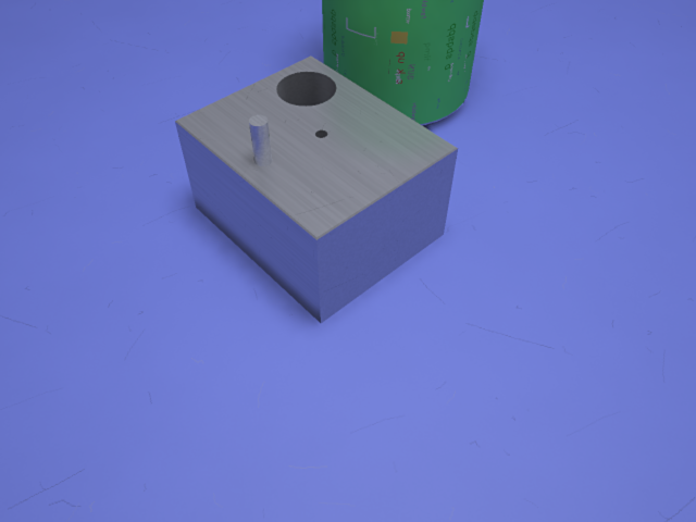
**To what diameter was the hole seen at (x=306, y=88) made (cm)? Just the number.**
2.4

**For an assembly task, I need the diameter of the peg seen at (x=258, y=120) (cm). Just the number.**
0.6

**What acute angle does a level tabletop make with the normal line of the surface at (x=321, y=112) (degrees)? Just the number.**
90

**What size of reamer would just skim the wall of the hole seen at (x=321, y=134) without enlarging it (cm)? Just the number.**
0.5

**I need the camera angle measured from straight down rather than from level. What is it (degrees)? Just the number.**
41

